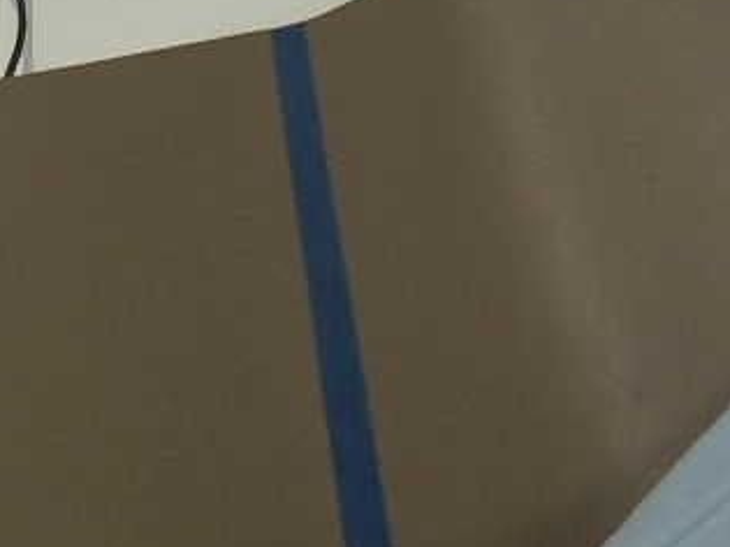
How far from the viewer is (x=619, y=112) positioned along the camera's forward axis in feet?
0.943

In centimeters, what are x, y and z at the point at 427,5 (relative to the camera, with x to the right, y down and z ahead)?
(1.7, -7.4, 30.9)

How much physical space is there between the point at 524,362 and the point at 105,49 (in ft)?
0.957

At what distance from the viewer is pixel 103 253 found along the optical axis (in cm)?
27.3

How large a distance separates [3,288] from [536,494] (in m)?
0.140

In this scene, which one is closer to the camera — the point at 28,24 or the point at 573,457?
the point at 573,457

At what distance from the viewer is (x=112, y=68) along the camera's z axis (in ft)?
1.018

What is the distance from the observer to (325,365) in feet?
0.821

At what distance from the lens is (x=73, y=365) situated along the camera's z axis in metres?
0.254

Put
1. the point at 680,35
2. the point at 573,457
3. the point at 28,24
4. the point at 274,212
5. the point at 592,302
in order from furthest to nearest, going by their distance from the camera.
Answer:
1. the point at 28,24
2. the point at 680,35
3. the point at 274,212
4. the point at 592,302
5. the point at 573,457

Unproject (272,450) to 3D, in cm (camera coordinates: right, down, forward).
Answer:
(-2.1, 4.0, 23.9)

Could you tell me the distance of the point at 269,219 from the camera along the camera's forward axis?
0.275 meters

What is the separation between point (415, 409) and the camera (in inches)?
9.55

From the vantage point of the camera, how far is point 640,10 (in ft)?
1.005

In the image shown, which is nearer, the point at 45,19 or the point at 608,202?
the point at 608,202

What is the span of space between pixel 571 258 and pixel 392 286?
4.2cm

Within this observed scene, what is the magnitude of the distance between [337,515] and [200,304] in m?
0.065

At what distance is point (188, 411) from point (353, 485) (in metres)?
0.042

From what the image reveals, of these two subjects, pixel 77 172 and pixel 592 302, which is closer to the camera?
pixel 592 302

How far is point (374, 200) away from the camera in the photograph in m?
0.276

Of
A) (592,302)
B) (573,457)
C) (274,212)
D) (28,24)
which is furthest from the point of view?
(28,24)

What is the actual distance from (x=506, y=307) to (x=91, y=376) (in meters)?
0.099

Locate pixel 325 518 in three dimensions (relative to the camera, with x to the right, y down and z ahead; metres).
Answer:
(-0.008, 0.052, 0.229)
